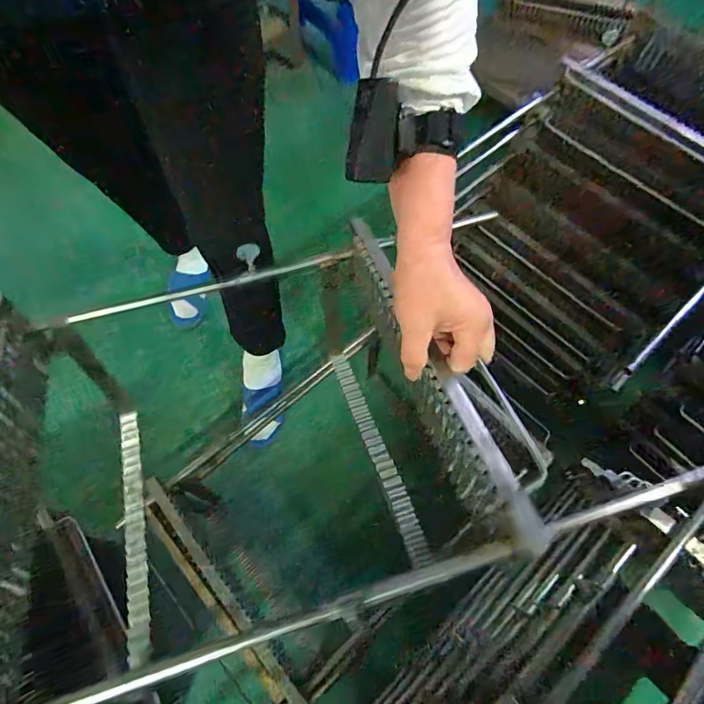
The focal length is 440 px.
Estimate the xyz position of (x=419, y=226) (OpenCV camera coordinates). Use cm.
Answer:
(5.6, -10.4, 38.3)

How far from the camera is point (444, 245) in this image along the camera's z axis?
0.384 m

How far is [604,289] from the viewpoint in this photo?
792 mm

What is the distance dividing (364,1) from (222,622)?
0.798 metres

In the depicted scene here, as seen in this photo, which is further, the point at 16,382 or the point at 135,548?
the point at 135,548

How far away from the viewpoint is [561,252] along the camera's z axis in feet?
2.758

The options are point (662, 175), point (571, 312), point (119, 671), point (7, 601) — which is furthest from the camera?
point (571, 312)

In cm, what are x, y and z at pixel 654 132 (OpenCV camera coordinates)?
(45.5, -32.9, 70.5)

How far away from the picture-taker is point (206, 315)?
117.4 centimetres

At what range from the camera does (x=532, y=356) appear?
2.822 ft

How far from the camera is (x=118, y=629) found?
0.645m

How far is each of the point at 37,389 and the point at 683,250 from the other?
2.941 ft

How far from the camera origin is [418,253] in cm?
38.8

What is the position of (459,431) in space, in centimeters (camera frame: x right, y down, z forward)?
(9.1, 6.9, 37.5)

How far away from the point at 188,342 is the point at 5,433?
758 mm

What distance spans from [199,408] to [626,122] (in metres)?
1.029

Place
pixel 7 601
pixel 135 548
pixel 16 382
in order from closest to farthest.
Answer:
pixel 7 601, pixel 16 382, pixel 135 548

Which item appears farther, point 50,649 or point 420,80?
point 50,649

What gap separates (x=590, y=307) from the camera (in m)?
0.804

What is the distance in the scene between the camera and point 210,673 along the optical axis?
2.733 ft

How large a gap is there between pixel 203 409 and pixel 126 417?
18.74 inches

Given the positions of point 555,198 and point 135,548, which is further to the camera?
point 555,198

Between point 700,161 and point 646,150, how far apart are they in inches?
3.01
